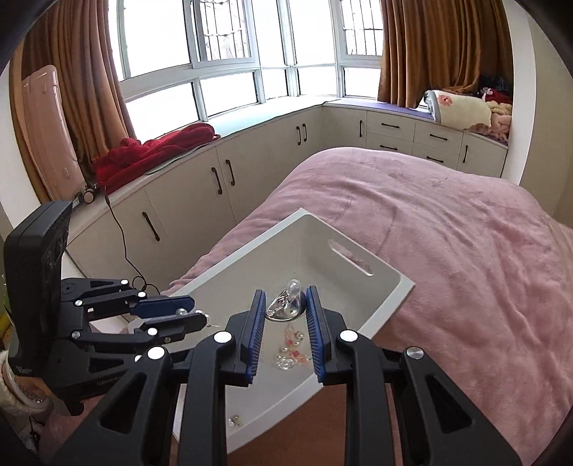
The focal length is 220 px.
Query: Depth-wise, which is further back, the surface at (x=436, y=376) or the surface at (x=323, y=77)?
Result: Farther: the surface at (x=323, y=77)
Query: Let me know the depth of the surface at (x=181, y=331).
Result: The surface at (x=181, y=331) sits about 13.9 cm away.
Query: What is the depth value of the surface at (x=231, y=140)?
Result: That's 89.1 cm.
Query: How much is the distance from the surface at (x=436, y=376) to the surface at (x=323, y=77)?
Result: Somewhere around 249.4 cm.
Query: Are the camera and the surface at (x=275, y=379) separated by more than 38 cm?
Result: nope
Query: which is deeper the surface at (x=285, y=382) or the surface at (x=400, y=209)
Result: the surface at (x=400, y=209)
